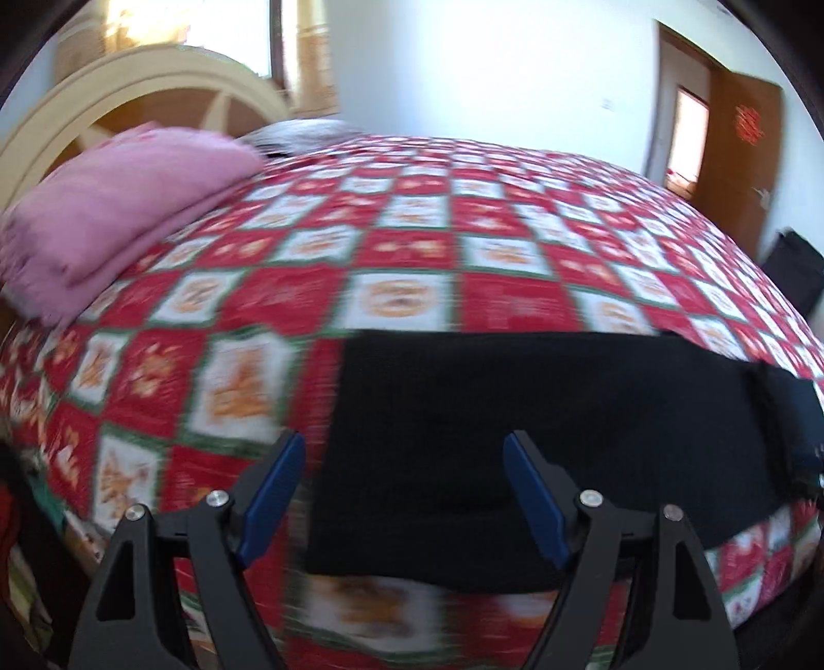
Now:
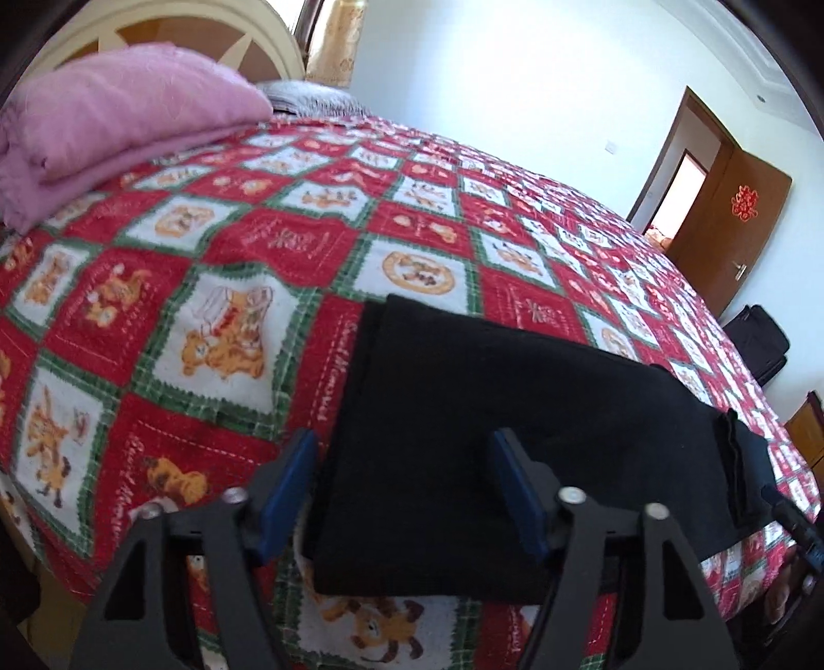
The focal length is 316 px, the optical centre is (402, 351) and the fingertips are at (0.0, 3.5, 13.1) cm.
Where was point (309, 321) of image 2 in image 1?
[303, 365]
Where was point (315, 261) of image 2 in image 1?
[306, 309]
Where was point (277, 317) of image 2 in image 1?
[278, 366]
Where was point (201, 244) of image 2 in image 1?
[212, 315]
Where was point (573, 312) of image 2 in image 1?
[566, 295]
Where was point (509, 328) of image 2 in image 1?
[487, 333]
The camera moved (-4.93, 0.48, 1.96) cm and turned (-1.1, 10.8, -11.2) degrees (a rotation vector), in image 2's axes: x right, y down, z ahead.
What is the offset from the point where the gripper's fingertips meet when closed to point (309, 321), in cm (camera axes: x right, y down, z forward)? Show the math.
Match in image 1: (303, 365)
Lens distortion: small
Without the rotation = (303, 365) rotated by (1.1, -10.8, 11.2) degrees = (233, 333)
Disparity in x = 233 - 309 = -76 px
Pixels from centre = 233 - 402 = -169 px
Depth = (focal length * move right - pixels from centre * move ahead) / disparity = (316 * (-4.93) - (-169) * 1.96) / (-76) = (-1557.88 - (-331.24)) / (-76) = -1226.64 / (-76) = 16.1 cm
Right of the camera ≈ -5.0 cm
Down from the camera ≈ -1.6 cm
Offset = (right, down, depth) - fingertips = (-5.0, -1.6, 16.1) - (0.0, 3.5, 13.1) = (-5.0, -5.1, 3.0) cm
Is that point where the fingertips would close? no
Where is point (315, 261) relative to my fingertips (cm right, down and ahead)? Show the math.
Match in image 1: (306, 309)
Lens distortion: small
Without the rotation = (306, 309) rotated by (1.1, -10.8, 11.2) degrees = (248, 274)
Disparity in x = 248 - 315 = -67 px
Pixels from centre = 248 - 402 = -154 px
Depth = (focal length * move right - pixels from centre * move ahead) / disparity = (316 * (-4.93) - (-154) * 1.96) / (-67) = (-1557.88 - (-301.84)) / (-67) = -1256.04 / (-67) = 18.7 cm
Right of the camera ≈ -5.5 cm
Down from the camera ≈ -5.6 cm
Offset = (right, down, depth) - fingertips = (-5.5, -5.6, 18.7) - (0.0, 3.5, 13.1) = (-5.5, -9.1, 5.6) cm
Is that point where the fingertips would close? no
